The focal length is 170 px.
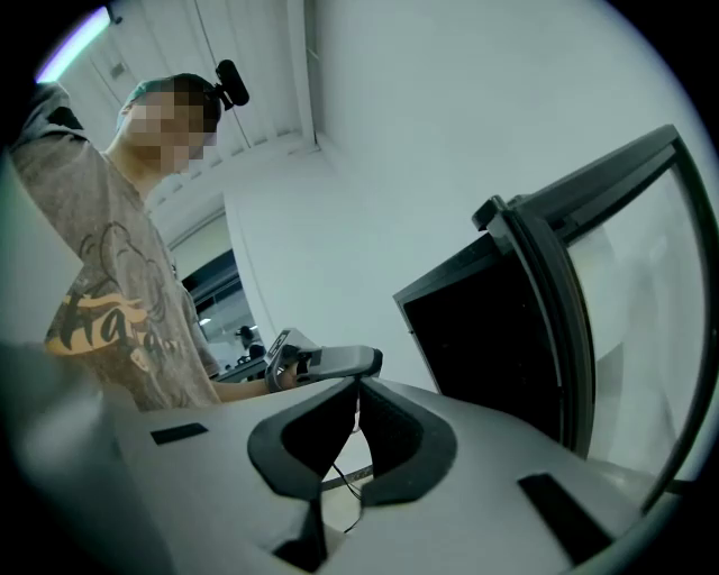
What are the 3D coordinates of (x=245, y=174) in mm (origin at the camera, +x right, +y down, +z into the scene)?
(-1059, -1072, 1217)

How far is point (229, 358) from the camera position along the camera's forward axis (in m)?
1.222

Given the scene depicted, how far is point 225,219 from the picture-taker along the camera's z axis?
133.6 cm

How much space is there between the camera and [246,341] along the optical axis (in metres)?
1.247

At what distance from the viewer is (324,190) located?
48.49 inches

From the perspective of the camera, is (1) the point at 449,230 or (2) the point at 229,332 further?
(2) the point at 229,332

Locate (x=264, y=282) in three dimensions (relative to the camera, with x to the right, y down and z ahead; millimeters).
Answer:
(-636, -52, 1048)

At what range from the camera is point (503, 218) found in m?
0.082

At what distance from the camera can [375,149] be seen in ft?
2.783

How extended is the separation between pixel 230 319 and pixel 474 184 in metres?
1.859

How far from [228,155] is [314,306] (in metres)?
1.716

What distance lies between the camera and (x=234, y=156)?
116.5 cm

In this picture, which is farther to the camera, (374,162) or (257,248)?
(257,248)

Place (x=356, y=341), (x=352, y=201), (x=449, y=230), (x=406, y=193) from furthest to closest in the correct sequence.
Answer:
1. (x=352, y=201)
2. (x=356, y=341)
3. (x=406, y=193)
4. (x=449, y=230)

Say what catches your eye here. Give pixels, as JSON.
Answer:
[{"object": "open door", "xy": [606, 282]}]

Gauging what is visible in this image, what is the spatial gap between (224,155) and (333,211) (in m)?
1.302

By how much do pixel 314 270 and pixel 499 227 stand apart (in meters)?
1.073

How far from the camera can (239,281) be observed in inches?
51.89
